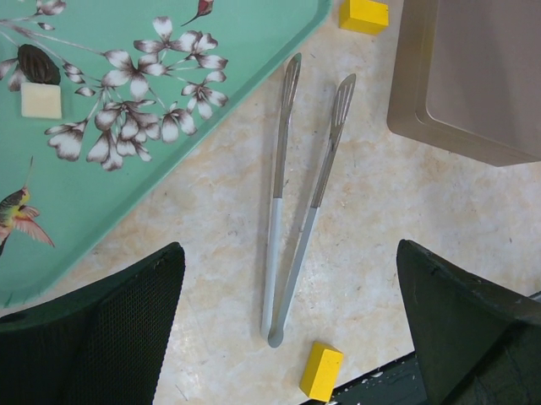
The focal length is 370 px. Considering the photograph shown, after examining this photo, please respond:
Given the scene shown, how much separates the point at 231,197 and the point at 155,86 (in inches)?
4.90

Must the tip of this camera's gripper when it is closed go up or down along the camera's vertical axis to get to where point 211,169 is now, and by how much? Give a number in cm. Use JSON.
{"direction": "up", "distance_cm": 5.2}

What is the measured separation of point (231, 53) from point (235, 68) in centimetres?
1.6

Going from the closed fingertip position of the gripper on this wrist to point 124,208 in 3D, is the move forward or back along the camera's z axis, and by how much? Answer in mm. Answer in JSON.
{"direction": "forward", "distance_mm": 177}

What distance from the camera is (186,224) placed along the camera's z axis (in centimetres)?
35.3

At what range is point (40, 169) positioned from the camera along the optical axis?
1.027 ft

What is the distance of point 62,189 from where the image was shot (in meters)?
0.32

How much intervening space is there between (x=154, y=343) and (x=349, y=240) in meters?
0.31

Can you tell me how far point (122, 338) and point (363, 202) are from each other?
35.0cm

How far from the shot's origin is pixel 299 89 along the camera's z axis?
0.39 metres

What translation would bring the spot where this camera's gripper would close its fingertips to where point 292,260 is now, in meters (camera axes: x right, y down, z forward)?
(0.015, 0.041, 0.233)

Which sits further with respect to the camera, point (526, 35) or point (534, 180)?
point (534, 180)

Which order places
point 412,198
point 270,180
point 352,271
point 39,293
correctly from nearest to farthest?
point 39,293, point 270,180, point 352,271, point 412,198

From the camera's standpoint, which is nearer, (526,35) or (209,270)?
(209,270)

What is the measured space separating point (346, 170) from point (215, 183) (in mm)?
147

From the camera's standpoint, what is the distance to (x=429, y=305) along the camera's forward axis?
11.0cm

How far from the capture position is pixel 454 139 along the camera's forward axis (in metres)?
0.41

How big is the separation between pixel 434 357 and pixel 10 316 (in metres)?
0.11

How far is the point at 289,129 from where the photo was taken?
38.9 cm

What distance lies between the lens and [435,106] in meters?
0.36

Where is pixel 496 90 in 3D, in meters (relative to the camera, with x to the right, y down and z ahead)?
(0.253, -0.126, 0.393)

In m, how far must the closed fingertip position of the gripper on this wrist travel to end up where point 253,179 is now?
0.23

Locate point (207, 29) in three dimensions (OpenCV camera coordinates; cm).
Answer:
(-6.2, -17.1, 36.1)

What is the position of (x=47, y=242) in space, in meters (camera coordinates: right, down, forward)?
(-0.186, 0.034, 0.313)

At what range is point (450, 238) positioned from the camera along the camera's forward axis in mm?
450

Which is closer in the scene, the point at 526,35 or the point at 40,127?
the point at 40,127

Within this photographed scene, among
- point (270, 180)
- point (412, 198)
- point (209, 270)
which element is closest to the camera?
point (209, 270)
